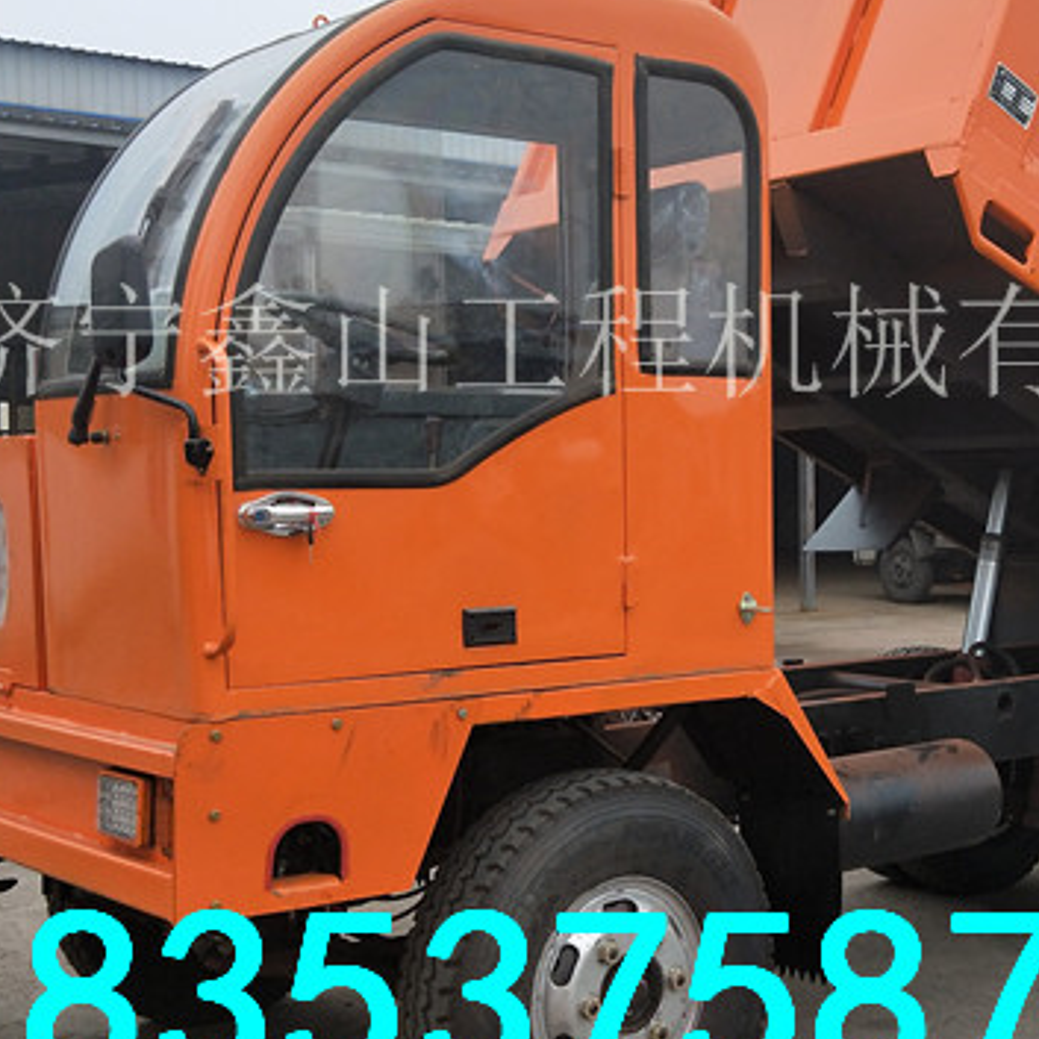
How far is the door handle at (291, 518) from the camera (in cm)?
286.0
